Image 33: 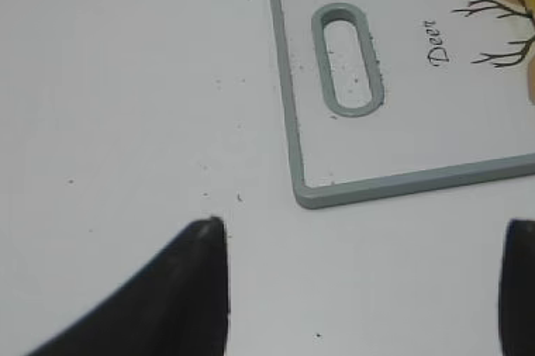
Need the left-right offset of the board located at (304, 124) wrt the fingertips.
About 3.4 cm to the left, I think.
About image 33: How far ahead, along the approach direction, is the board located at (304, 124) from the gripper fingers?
About 31.1 cm along the axis.
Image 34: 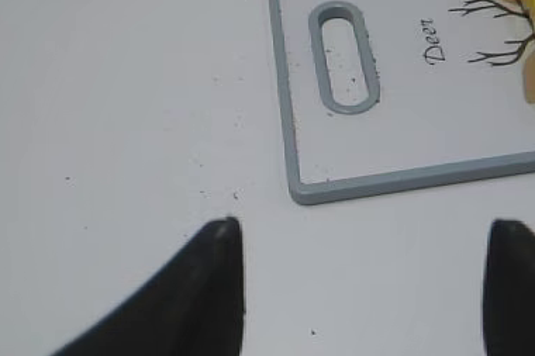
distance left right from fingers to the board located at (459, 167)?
I'd say 6.2 cm to the right.
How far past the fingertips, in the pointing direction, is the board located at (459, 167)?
Approximately 27.4 cm.
